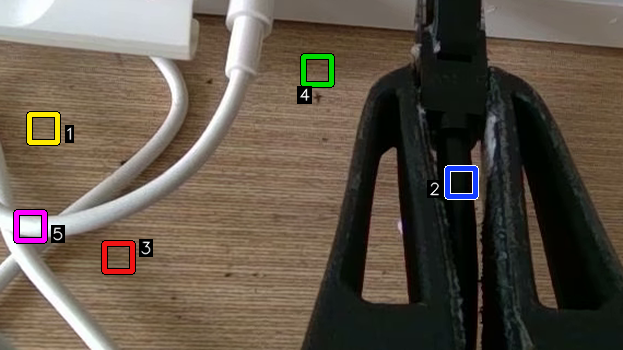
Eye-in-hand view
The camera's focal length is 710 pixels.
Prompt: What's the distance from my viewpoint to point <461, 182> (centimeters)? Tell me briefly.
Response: Around 10.7 centimeters.

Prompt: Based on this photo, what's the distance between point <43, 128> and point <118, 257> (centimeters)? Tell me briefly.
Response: Looks like 3.1 centimeters.

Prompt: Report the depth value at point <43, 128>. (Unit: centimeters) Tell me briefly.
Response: 13.9 centimeters from the camera.

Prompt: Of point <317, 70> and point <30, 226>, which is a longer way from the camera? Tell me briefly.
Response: I'd go with point <317, 70>.

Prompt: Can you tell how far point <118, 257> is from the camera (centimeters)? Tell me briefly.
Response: Its depth is about 12.8 centimeters.

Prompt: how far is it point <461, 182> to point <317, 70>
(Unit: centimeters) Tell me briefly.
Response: I get 5.0 centimeters.

